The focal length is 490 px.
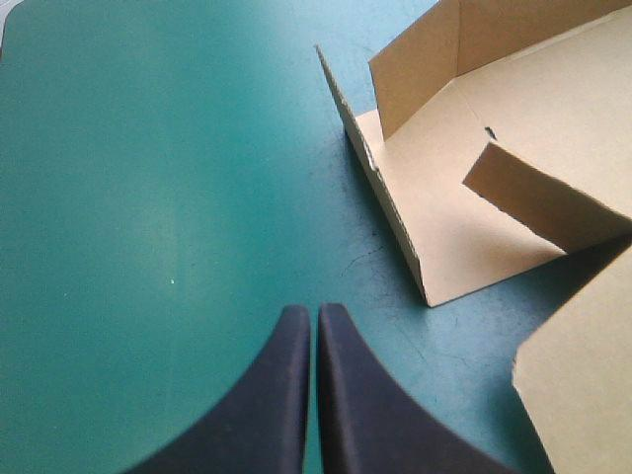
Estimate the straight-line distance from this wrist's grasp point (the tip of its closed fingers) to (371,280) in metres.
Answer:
0.25

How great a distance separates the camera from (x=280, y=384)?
0.266 ft

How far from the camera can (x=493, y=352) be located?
328mm

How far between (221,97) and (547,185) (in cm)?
31.0

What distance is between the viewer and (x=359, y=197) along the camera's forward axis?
0.40 m

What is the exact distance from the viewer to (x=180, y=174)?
44.5cm

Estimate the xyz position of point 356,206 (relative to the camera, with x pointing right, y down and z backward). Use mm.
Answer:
(36, -5, -394)

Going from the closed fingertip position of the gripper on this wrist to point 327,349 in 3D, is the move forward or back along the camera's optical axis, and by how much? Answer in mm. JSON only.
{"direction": "back", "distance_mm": 26}

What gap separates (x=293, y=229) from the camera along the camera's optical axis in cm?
39.6

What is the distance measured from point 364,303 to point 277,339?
0.27 m

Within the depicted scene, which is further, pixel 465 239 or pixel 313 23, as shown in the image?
pixel 313 23

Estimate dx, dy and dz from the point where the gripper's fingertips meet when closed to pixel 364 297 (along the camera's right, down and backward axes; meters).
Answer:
(0.037, 0.031, -0.240)

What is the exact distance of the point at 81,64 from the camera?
54.5cm

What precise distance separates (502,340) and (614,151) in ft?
0.55

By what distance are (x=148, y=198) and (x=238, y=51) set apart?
0.18 metres

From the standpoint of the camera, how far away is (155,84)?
1.656 ft

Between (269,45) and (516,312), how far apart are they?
0.34 metres

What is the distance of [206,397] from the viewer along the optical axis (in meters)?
0.35

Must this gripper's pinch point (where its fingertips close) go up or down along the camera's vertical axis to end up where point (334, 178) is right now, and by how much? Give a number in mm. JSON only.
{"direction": "up", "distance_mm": 61}

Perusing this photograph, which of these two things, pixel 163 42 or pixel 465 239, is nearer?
pixel 465 239

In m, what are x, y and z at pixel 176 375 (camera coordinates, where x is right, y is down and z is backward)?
(-0.100, 0.119, -0.361)

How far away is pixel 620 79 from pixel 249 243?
0.33 metres

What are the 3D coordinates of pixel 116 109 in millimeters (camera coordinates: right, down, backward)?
(-199, -106, -500)

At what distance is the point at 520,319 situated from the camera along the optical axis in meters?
0.33
